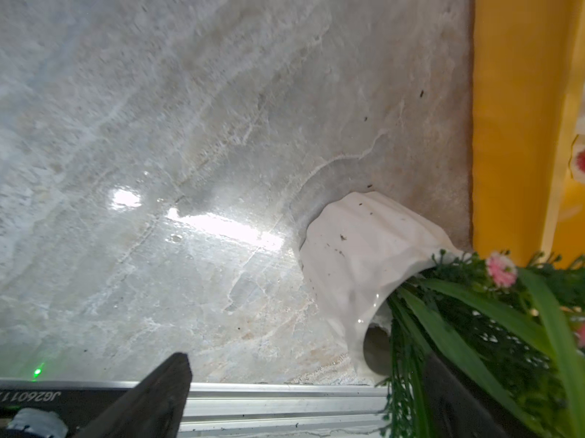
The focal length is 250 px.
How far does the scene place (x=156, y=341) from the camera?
0.182 m

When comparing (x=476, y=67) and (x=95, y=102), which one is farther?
(x=476, y=67)

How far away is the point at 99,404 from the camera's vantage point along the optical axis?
18.0 centimetres

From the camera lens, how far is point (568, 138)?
0.110 m

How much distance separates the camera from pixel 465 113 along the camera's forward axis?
0.564ft

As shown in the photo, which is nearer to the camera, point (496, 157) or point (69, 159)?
point (69, 159)

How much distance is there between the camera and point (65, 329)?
163mm

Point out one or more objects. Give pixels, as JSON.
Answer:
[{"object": "tipped pot", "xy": [361, 265]}]

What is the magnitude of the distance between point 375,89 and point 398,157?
48 millimetres

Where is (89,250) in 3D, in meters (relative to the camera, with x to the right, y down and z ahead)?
(-0.115, 0.017, 0.148)

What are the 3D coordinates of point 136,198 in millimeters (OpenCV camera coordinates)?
(-86, -11, 143)

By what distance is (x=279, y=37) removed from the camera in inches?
5.11

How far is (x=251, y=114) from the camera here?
0.461 feet

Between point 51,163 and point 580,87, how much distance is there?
247mm

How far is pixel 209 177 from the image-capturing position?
14.8 cm

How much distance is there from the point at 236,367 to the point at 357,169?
7.17 inches

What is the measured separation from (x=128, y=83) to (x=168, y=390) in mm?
126
